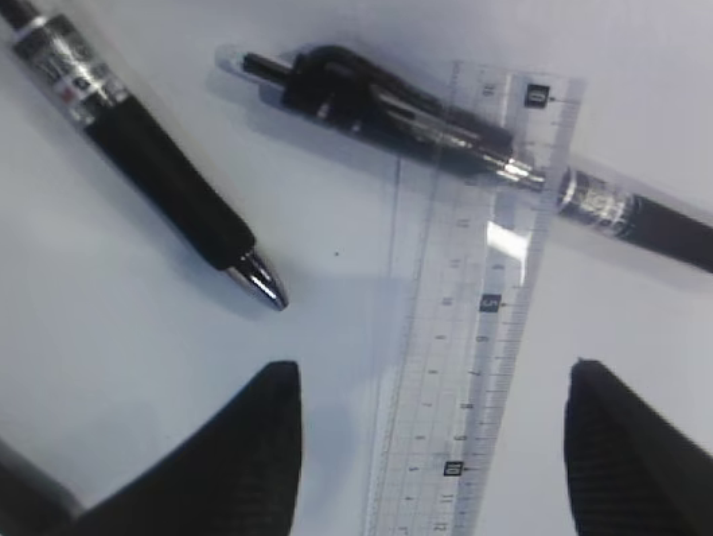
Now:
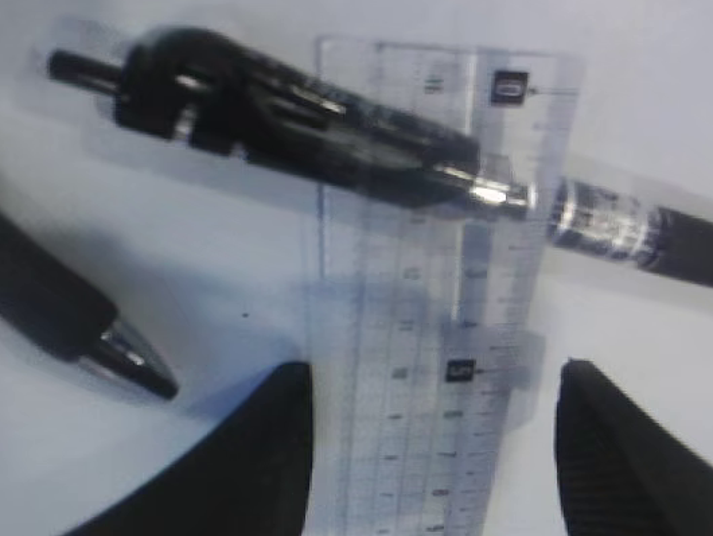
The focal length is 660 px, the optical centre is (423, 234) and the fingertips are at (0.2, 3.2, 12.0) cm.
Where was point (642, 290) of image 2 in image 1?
[617, 256]
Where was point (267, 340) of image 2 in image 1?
[350, 273]
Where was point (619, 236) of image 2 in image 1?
[605, 209]
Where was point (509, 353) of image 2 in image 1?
[525, 292]
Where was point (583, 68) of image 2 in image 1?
[586, 85]
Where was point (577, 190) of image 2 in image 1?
[577, 175]
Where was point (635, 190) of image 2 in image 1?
[617, 181]
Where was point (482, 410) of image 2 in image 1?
[502, 337]
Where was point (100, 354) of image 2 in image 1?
[241, 268]
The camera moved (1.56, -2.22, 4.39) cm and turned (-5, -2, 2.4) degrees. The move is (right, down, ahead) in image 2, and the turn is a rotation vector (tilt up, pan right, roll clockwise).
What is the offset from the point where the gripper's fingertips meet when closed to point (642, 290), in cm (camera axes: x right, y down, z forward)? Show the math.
Same point in image 1: (617, 256)
Lens distortion: small
Corrected for the turn = (617, 256) rotated by (5, 2, -2.4) degrees = (642, 190)
Parallax in y = 190 - 290 = -100 px
Pixels from centre = 190 - 234 = -44 px
Depth = (focal length * move down - pixels from centre * move ahead) / parallax = (660 * (-2.22) - (-44) * 4.39) / (-100) = (-1465.2 - (-193.16)) / (-100) = -1272.04 / (-100) = 12.7 cm
Right of the camera = (x - centre x) * depth / focal length = (642 - 423) * 12.7 / 660 = 4.2 cm
Down from the camera = (y - centre y) * depth / focal length = (290 - 234) * 12.7 / 660 = 1.1 cm
Offset = (right, down, depth) - fingertips = (4.2, 1.1, 12.7) - (0.2, 3.2, 12.0) = (4.0, -2.1, 0.7) cm
Between the fingers? maybe
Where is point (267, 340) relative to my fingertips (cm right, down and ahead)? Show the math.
Same point in image 1: (350, 273)
Lens distortion: small
Corrected for the turn = (350, 273) rotated by (5, 2, -2.4) degrees = (374, 218)
Parallax in y = 218 - 340 = -122 px
Pixels from centre = 218 - 234 = -16 px
Depth = (focal length * move down - pixels from centre * move ahead) / parallax = (660 * (-2.22) - (-16) * 4.39) / (-122) = (-1465.2 - (-70.24)) / (-122) = -1394.96 / (-122) = 11.4 cm
Right of the camera = (x - centre x) * depth / focal length = (267 - 423) * 11.4 / 660 = -2.7 cm
Down from the camera = (y - centre y) * depth / focal length = (340 - 234) * 11.4 / 660 = 1.8 cm
Offset = (right, down, depth) - fingertips = (-2.7, 1.8, 11.4) - (0.2, 3.2, 12.0) = (-2.9, -1.4, -0.6) cm
Between the fingers? maybe
